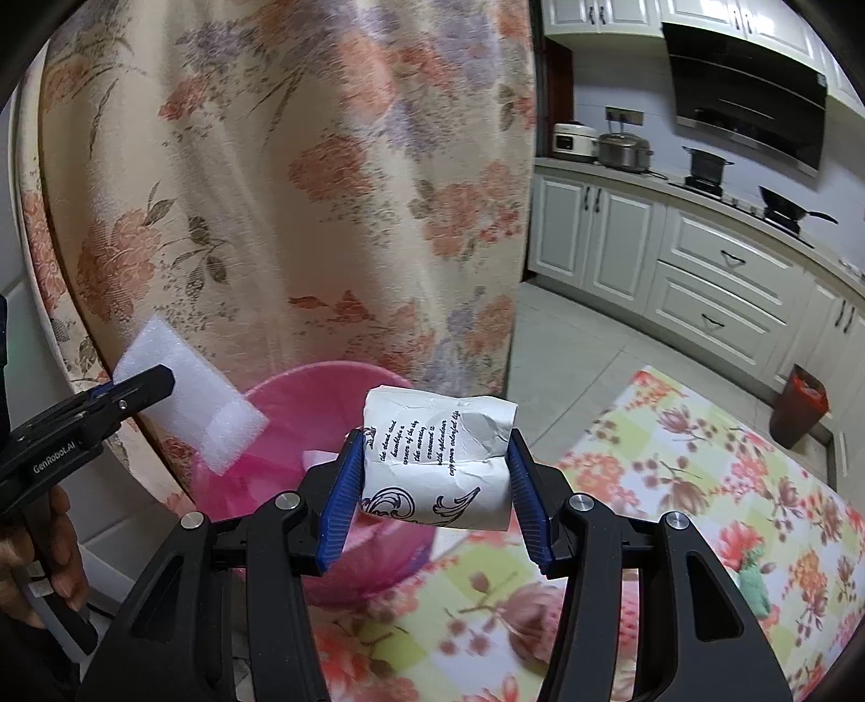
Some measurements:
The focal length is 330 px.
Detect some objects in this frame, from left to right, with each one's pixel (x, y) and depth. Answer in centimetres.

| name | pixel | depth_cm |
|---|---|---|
| pink plastic bin | [313, 406] | 38.7 |
| white kitchen cabinet | [561, 212] | 158.5 |
| white rice cooker | [574, 141] | 140.9 |
| white kitchen cabinet | [627, 227] | 133.6 |
| silver cooking pot | [627, 152] | 122.4 |

